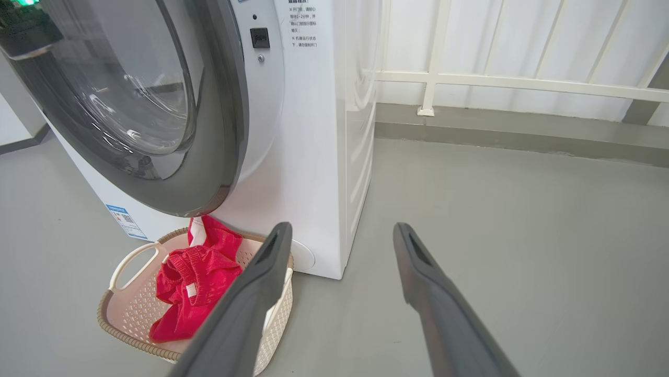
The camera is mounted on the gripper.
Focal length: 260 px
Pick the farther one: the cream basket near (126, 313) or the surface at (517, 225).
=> the surface at (517, 225)
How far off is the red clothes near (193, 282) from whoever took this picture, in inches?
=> approximately 18.5 in
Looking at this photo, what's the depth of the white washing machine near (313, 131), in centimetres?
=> approximately 38.1 cm
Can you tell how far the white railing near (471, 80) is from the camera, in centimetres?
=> approximately 116.4 cm
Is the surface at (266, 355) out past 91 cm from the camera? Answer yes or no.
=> no
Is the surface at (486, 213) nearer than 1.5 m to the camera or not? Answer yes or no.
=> yes
